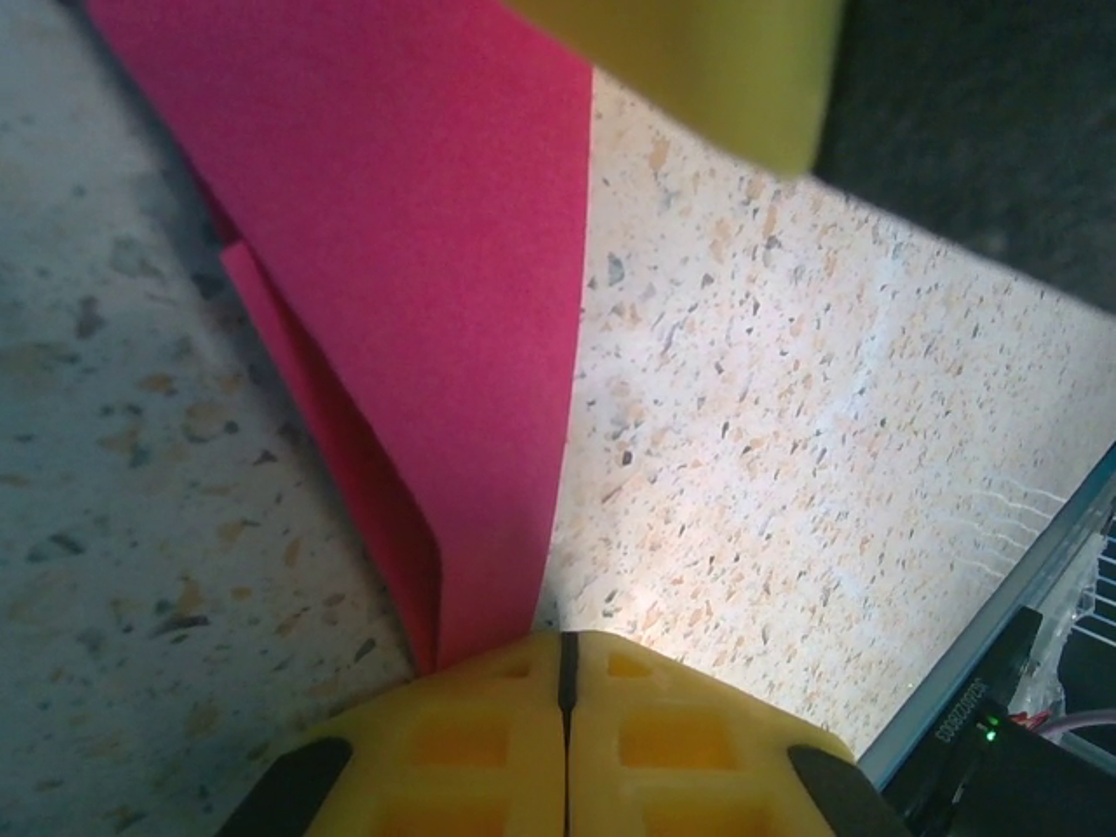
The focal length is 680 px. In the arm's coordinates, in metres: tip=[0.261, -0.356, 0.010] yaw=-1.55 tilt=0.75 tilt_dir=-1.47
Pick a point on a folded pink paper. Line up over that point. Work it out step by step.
Folded pink paper: at (436, 262)
Going straight down, the gripper lands at: (555, 657)
Error right in the image ≈ -0.017 m
Error up in the image ≈ 0.057 m
Image right, in the arm's axes = (cos(yaw), sin(yaw)) = (cos(-1.55), sin(-1.55)) = (0.021, -1.000)
Image up, in the arm's axes = (-sin(yaw), cos(yaw)) = (1.000, 0.021)
Move = error right × image right + error up × image up = -0.017 × (0.021, -1.000) + 0.057 × (1.000, 0.021) = (0.057, 0.018) m
Goal = tip + move = (0.261, -0.356) + (0.057, 0.018) = (0.318, -0.338) m
Distance to move = √(0.057² + 0.018²) = 0.060 m
Lined up before the move (within 0.02 m)? 0.060 ≥ 0.02, so no
